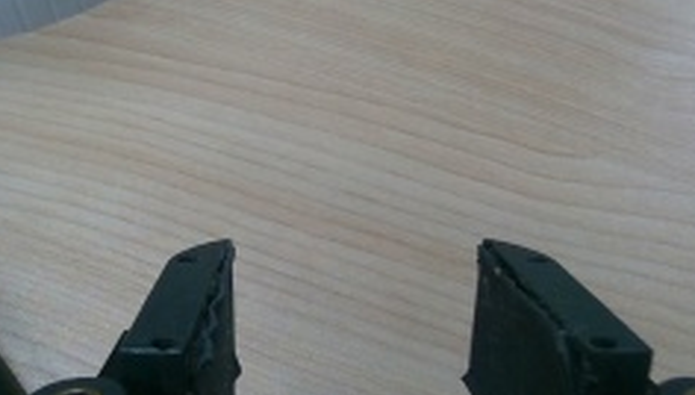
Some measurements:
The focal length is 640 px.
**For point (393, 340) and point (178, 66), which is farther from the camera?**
point (178, 66)

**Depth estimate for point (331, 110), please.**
around 19.7 cm

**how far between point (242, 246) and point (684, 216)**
around 11.8 cm

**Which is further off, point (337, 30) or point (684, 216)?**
point (337, 30)

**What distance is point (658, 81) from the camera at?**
around 21.5 cm

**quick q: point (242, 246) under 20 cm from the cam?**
yes

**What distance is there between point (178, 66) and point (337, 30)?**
around 5.5 cm

